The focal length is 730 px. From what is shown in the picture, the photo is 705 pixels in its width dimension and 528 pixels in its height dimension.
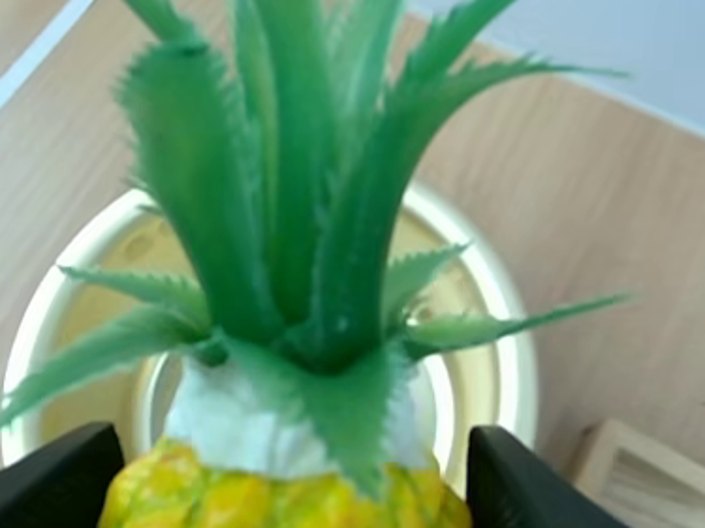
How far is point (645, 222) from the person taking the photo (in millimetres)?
316

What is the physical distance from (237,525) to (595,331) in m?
0.242

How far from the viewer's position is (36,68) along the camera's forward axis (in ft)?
1.226

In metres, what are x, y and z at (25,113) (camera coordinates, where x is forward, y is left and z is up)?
(0.363, 0.161, 0.074)

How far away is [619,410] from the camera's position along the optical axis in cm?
28.6

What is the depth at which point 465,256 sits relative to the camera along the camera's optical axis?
236mm

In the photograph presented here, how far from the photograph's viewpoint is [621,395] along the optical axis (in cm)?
28.8

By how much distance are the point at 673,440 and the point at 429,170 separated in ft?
0.505

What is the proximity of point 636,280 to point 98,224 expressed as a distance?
0.216m

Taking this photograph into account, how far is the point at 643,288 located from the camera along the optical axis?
0.304 meters

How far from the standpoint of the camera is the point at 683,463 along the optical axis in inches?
9.99

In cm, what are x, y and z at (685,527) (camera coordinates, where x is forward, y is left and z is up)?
(25.9, -12.1, -9.6)

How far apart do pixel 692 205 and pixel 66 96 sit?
0.992 feet

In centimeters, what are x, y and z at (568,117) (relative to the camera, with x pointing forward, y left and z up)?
(33.9, -10.2, 6.9)

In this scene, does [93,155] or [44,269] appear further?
[93,155]

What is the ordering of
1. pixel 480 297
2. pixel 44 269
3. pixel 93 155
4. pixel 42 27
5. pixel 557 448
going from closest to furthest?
pixel 480 297, pixel 557 448, pixel 44 269, pixel 93 155, pixel 42 27

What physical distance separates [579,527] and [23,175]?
332mm

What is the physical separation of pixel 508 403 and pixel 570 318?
97 millimetres

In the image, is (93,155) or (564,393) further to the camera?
(93,155)

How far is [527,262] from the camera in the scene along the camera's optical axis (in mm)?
313

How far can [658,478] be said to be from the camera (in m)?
0.263

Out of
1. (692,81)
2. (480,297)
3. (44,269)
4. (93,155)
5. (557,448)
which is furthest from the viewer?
(93,155)

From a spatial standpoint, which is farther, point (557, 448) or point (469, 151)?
point (469, 151)
